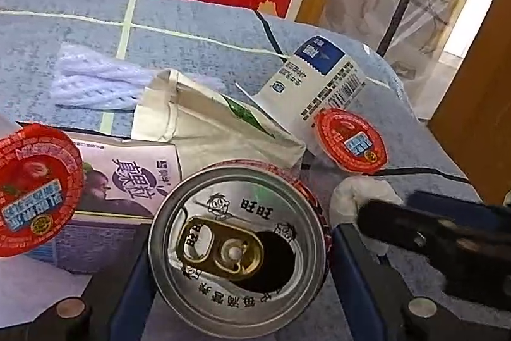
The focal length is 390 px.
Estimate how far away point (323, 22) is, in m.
1.319
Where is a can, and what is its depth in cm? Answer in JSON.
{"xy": [240, 251], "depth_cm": 10.2}
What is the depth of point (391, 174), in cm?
27.0
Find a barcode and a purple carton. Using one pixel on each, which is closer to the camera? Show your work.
Barcode: at (345, 92), depth ~ 23.5 cm
Purple carton: at (120, 194), depth ~ 14.7 cm
Compare the depths: 14.7 < 23.5
Closer to the camera: purple carton
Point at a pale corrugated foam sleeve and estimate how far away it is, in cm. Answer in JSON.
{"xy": [102, 77], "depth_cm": 22.2}
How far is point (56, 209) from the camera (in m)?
0.113
